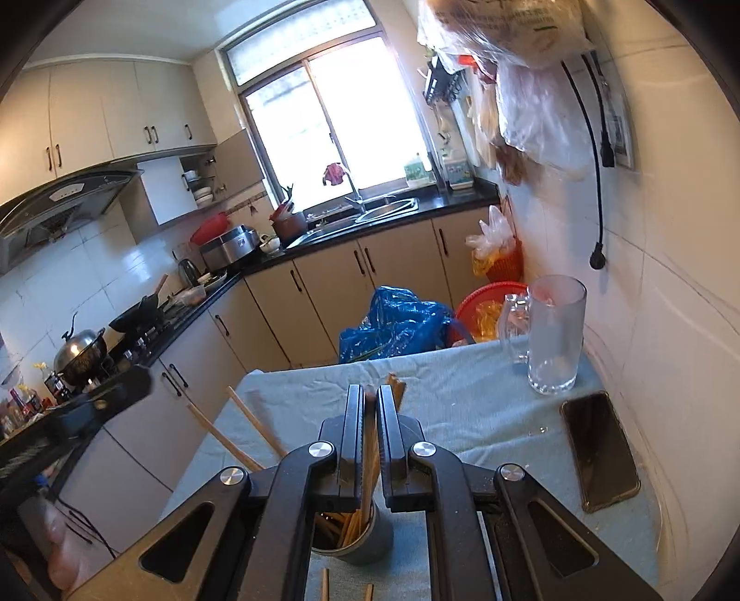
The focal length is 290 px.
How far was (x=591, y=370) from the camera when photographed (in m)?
0.327

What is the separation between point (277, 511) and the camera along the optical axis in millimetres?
54

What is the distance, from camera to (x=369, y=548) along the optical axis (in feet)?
0.656

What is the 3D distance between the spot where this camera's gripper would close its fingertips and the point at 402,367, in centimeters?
37.7

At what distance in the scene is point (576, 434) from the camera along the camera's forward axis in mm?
258

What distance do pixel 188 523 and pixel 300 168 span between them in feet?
6.894

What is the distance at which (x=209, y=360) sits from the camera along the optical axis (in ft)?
3.940

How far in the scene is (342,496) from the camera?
2.49 inches

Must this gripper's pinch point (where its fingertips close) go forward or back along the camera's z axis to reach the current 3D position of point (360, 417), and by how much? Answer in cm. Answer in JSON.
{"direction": "back", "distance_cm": 3.1}

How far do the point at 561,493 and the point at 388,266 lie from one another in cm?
125.4

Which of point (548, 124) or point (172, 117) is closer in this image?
point (548, 124)

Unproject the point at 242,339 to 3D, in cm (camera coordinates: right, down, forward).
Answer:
(-67.1, 10.9, 146.4)

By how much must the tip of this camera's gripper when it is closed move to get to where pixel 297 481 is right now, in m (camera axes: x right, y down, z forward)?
(-0.019, 0.006, -0.065)

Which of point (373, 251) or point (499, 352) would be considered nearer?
point (499, 352)

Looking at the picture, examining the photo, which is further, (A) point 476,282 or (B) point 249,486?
(A) point 476,282

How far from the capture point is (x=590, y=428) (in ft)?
0.826

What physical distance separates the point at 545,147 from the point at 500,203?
81.3cm

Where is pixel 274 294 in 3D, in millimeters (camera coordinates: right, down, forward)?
(-514, -144, 1574)

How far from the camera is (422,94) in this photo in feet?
4.218

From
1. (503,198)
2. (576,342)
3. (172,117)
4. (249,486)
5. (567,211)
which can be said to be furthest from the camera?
(172,117)

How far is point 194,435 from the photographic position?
39.62 inches

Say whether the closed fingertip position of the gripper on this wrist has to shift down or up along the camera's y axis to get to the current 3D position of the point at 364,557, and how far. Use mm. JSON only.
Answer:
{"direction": "down", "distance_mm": 197}

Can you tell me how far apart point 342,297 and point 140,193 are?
135.1cm

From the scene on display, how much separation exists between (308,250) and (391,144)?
36.81 inches

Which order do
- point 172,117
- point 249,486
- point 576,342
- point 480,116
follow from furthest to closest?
point 172,117
point 480,116
point 576,342
point 249,486

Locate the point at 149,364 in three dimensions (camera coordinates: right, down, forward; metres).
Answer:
(-0.853, 0.177, 0.879)

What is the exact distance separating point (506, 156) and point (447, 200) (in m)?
0.608
